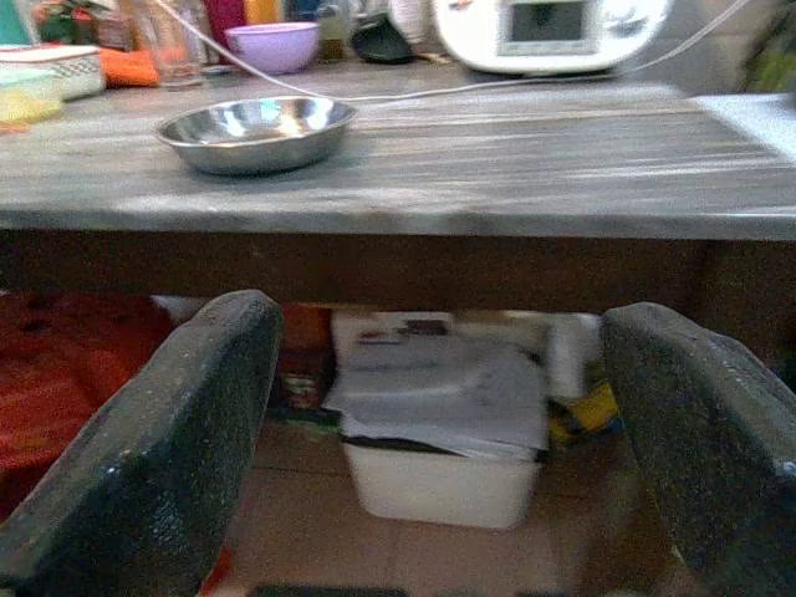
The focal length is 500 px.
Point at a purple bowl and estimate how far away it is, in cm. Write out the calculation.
Position in the image: (291, 44)
Endpoints: (234, 52), (317, 45)
Size in the image = sqrt((317 - 234)^2 + (52 - 45)^2) = 83 px
Physical size ≈ 12.4 cm
Depth = focal length * physical size / size in the image = 500 * 12.4 / 83 = 74.7 cm
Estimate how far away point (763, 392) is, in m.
0.066
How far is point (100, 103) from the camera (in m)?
0.653
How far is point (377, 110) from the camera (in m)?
0.535
